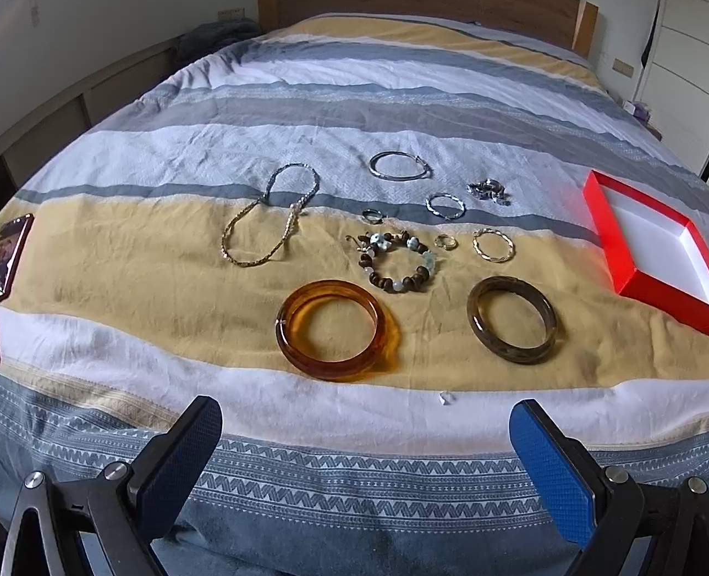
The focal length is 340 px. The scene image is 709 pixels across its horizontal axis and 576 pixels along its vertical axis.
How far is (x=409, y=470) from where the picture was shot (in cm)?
14.8

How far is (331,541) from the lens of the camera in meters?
0.12

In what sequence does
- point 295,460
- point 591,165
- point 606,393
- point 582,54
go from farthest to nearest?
point 582,54, point 591,165, point 606,393, point 295,460

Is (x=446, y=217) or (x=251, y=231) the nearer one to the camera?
(x=251, y=231)

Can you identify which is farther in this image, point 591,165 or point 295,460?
point 591,165

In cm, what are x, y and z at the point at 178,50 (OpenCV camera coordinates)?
(-94.2, -127.2, 128.9)

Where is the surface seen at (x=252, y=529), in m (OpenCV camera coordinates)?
(-0.047, 0.107, 0.119)

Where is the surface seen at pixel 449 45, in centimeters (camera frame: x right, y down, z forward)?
(37.0, -98.8, 107.5)

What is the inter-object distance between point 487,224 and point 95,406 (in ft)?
1.17

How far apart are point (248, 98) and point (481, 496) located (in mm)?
682

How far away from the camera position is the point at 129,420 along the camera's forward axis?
0.525 feet

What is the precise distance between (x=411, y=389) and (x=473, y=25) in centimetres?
170.9

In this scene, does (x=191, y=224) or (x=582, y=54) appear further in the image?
(x=582, y=54)

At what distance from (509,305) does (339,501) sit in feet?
0.61

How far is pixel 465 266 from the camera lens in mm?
268

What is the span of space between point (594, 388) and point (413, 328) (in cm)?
14.4

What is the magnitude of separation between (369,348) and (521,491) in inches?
5.02

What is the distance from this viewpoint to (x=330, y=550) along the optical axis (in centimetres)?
11.6

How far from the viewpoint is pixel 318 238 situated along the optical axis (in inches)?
11.28

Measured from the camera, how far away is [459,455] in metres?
0.16

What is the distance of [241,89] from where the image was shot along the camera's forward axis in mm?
599

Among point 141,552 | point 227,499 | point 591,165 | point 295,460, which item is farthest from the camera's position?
point 591,165

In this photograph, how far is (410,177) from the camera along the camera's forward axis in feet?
1.16
